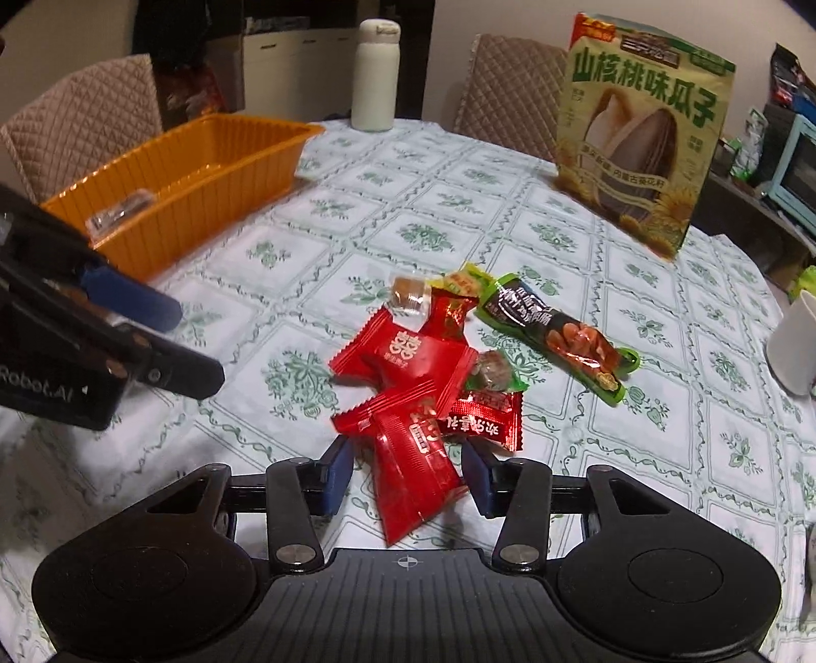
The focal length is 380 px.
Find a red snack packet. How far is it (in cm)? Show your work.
Location: (386, 355)
Endpoints: (354, 338), (461, 386)
Apparent size = √((461 - 354)² + (386 - 338)²) = 117 px
Actual size ≈ 6.3 cm
Distance from the camera = focal length × actual size / apparent size = 380 × 6.3 / 117 = 20.5 cm
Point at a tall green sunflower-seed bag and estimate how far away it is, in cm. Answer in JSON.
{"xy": [644, 97], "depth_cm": 27.1}
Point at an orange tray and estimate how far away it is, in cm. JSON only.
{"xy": [199, 162], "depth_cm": 38.8}
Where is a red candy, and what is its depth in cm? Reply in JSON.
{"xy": [414, 475], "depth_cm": 15.2}
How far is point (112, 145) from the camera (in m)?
0.61
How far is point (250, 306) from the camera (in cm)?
24.3
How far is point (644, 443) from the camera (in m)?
0.20
